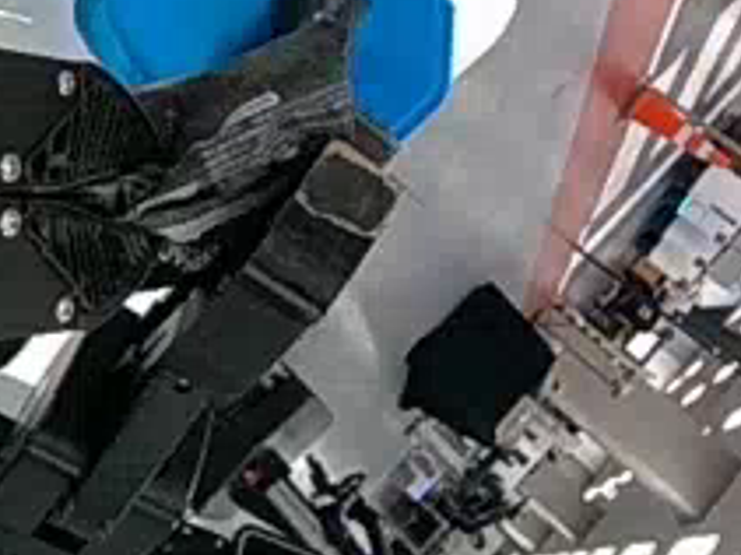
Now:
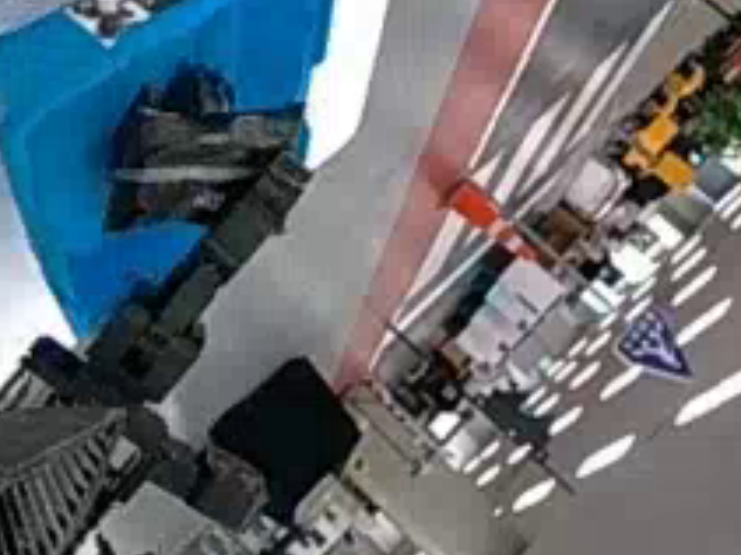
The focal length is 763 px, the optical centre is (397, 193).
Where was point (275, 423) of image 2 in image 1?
[467, 348]
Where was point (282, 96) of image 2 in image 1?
out of view
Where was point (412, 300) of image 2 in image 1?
[598, 219]
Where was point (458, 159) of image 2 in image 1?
[635, 66]
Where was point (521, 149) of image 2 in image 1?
[706, 47]
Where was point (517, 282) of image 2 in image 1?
[711, 193]
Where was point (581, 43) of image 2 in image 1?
out of view
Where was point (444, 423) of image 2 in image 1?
[641, 343]
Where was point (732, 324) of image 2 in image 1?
out of view
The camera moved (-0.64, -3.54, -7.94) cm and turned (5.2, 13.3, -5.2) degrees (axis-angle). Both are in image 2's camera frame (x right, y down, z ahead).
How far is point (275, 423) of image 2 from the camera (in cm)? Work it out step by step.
Same point in image 1: (467, 348)
Lens distortion: small
Corrected for the turn = (467, 348) rotated by (-5.2, -13.3, 5.2) degrees = (271, 421)
Disparity in x = 271 − 275 = -4 px, too small to triangulate
Depth ≈ 476.4 cm
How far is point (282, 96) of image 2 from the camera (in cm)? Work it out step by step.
Same point in image 1: out of view, so can't triangulate
Depth ≈ 60.9 cm
